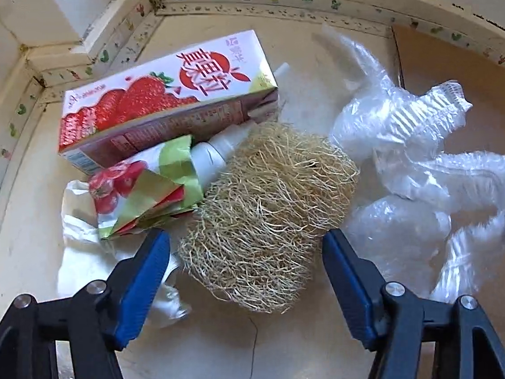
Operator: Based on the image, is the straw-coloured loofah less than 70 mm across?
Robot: yes
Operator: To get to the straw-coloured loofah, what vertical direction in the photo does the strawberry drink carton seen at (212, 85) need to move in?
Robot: down
